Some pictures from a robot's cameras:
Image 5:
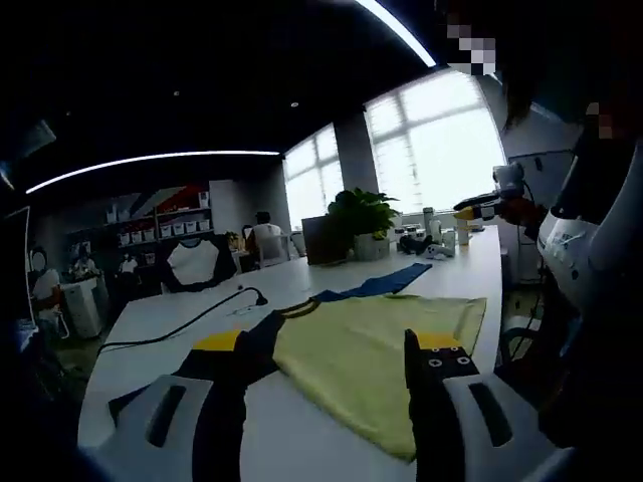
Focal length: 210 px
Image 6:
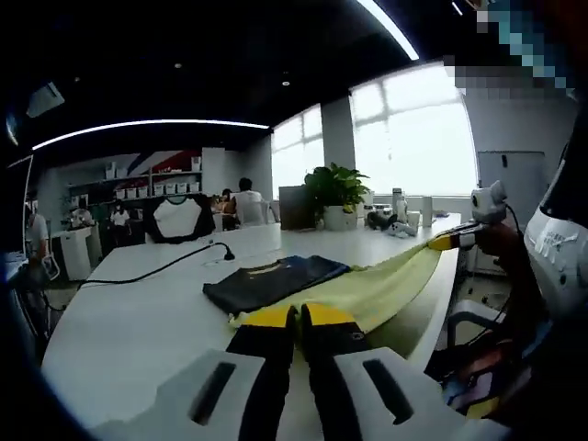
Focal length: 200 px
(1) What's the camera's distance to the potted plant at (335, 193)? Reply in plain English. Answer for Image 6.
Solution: Along the camera's viewing axis, the potted plant at (335, 193) is 40.2 inches out.
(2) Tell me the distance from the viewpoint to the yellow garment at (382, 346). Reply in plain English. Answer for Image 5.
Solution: The depth of the yellow garment at (382, 346) is 11.9 inches.
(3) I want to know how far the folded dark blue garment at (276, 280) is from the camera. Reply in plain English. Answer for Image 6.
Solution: The distance from the camera to the folded dark blue garment at (276, 280) is 15.5 inches.
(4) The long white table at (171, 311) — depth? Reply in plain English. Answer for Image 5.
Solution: The estimated depth of the long white table at (171, 311) from the camera is 21.8 inches.
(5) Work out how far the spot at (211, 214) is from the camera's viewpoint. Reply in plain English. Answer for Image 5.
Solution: By my estimate, the spot at (211, 214) is 177.4 inches from the camera.
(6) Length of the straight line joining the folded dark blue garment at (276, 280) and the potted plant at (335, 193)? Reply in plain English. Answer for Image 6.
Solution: The segment joining the folded dark blue garment at (276, 280) and the potted plant at (335, 193) has a length of 28.5 inches.
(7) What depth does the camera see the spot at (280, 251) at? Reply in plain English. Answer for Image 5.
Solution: The range from the camera to the spot at (280, 251) is 116.1 inches.
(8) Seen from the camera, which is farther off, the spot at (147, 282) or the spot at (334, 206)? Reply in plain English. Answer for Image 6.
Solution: Of the spot at (147, 282) and the spot at (334, 206), the more distant from the viewpoint is the spot at (334, 206).
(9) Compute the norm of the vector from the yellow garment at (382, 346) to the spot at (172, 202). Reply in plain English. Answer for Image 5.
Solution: The 3D distance between the yellow garment at (382, 346) and the spot at (172, 202) comes to 218.2 inches.
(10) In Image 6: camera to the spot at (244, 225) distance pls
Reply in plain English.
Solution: The z-distance from the camera to the spot at (244, 225) is 112.9 inches.
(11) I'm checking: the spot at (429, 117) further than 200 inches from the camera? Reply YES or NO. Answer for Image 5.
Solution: NO
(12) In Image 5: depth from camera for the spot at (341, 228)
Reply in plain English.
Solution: The range from the camera to the spot at (341, 228) is 43.7 inches.
